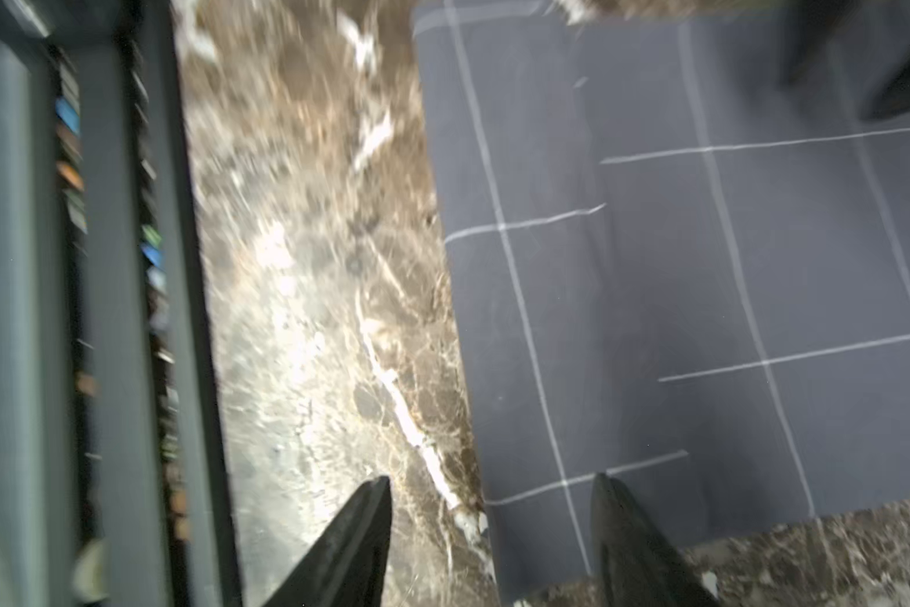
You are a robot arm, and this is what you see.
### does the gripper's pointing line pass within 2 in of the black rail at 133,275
no

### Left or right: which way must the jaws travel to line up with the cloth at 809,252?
right

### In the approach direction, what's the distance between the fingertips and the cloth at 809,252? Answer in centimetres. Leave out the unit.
10.5

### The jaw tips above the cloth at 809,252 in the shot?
no

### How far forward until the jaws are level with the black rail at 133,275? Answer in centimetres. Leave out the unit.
7.5

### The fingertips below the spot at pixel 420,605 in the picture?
no

